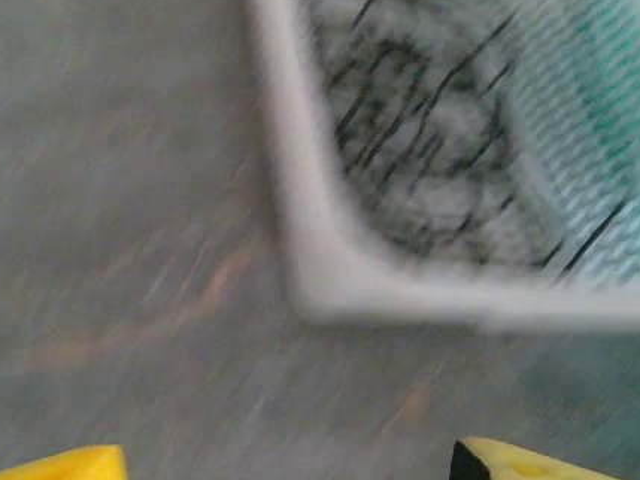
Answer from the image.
With point (99, 254) as zero, what's the depth of point (133, 64)? ~6.5 cm
Can you tell how far point (576, 30) is from the camera? ~40.9 cm
From the camera, how far is point (470, 100)? ~41.7 cm
Note to self: check how much farther point (214, 55) is from the camera than point (315, 204). ~16.6 cm
How far into the scene is point (258, 63), counting from the camera? ~36.9 cm
What's the straight distance from point (214, 55) over to point (99, 254)? ~15.5 cm
Distance from point (470, 100) to point (576, 30)? ~8.2 cm
